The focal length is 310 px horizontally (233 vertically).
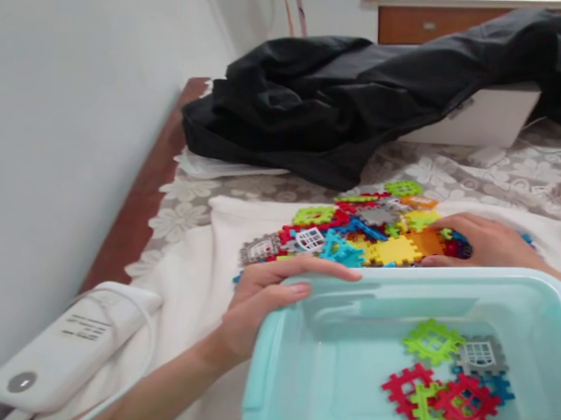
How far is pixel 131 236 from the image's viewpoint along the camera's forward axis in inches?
20.03

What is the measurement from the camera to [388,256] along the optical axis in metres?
0.333

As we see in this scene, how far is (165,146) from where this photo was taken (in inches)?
27.09

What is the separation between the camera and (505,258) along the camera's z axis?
0.269 meters

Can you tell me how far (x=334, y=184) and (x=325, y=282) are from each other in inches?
9.58

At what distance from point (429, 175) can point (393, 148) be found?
0.098m

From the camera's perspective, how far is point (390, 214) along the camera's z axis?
0.397 meters

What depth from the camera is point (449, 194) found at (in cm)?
46.3

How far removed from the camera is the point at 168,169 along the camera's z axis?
637mm

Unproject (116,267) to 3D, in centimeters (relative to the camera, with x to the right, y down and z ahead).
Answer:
(-19.5, 10.0, 46.7)

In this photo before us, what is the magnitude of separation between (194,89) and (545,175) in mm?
814

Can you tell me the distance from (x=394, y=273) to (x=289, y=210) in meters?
0.242

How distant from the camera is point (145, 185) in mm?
610

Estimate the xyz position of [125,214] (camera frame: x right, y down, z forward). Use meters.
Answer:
(-0.212, 0.015, 0.561)

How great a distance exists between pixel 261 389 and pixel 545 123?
778mm

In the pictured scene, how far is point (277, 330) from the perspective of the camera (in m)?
0.223

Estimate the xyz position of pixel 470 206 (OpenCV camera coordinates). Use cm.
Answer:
(27.4, -1.4, 41.6)
